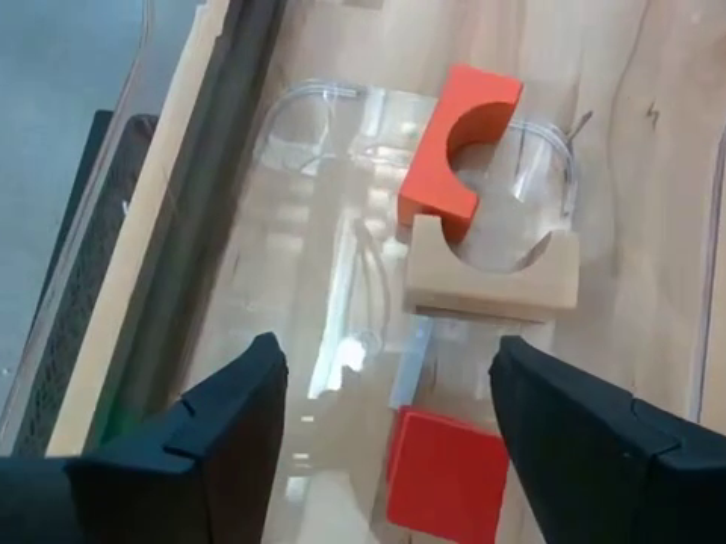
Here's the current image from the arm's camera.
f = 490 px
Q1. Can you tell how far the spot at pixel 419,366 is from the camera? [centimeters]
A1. 20.1 centimeters

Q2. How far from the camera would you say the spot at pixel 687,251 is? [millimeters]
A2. 208 millimeters

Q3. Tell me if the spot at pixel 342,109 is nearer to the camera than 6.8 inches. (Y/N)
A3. N

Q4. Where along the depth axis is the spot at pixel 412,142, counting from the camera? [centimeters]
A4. 22.3 centimeters

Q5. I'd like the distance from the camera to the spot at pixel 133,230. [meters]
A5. 0.203 meters

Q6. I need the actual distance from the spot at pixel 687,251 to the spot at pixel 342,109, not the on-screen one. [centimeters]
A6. 16.1 centimeters

